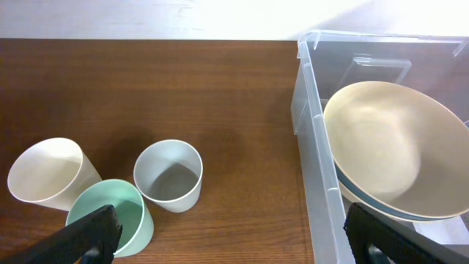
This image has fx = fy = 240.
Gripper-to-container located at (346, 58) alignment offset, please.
0.165 m right, 0.016 m up.
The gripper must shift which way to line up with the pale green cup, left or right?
Left.
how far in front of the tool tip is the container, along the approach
0.295 m.
